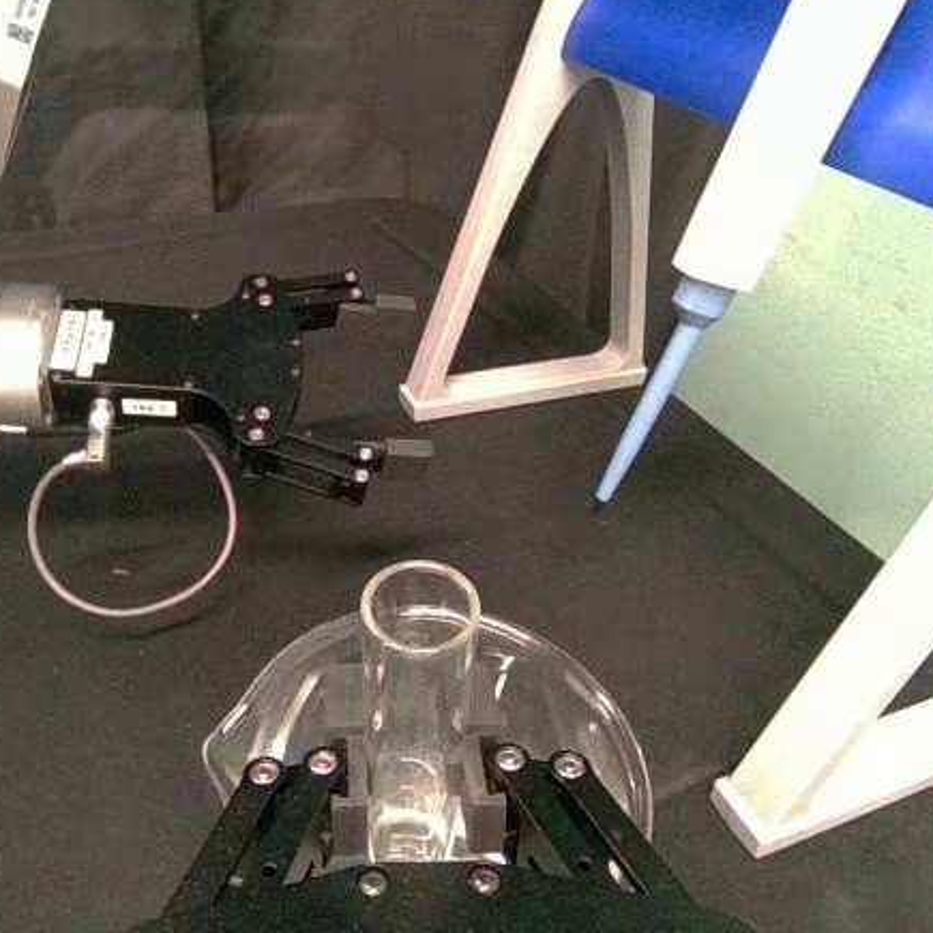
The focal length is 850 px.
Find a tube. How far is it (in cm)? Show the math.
Position in the image: (419, 610)
Edges: (367, 712), (468, 712)
Size in the image = 468 - 367 = 101 px
Physical size ≈ 1.7 cm
Depth = focal length · physical size / size in the image = 850 · 1.7 / 101 = 14.3 cm
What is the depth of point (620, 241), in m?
0.498
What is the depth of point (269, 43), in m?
0.703
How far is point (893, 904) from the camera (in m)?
0.285
